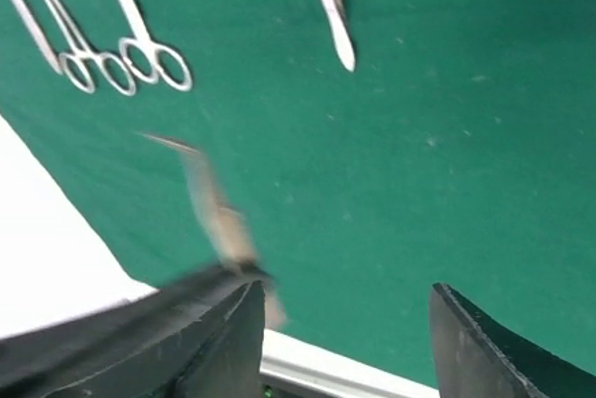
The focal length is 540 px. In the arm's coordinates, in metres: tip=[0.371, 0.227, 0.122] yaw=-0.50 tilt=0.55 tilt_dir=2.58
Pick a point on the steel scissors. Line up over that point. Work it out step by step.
Steel scissors: pixel (159, 55)
Spot straight below the gripper: (491, 100)
Offset right in the picture: about -0.190 m
Offset up in the picture: about -0.036 m, ignoring height (the point only appears above the landing spot because of the viewpoint)
Picture right, in the arm's axes = (cos(yaw), sin(yaw)) = (cos(-0.50), sin(-0.50)) = (0.878, -0.479)
Picture up, in the arm's axes = (-sin(yaw), cos(yaw)) = (0.479, 0.878)
Move = offset right * picture right + offset up * picture up = -0.190 * (0.878, -0.479) + (-0.036) * (0.479, 0.878) = (-0.184, 0.059) m
New position = tip + move = (0.371, 0.227) + (-0.184, 0.059) = (0.187, 0.286) m
Distance to move = sqrt((-0.184)^2 + 0.059^2) = 0.193 m
Lined up before the move (within 0.02 m)? 0.193 >= 0.02, so no
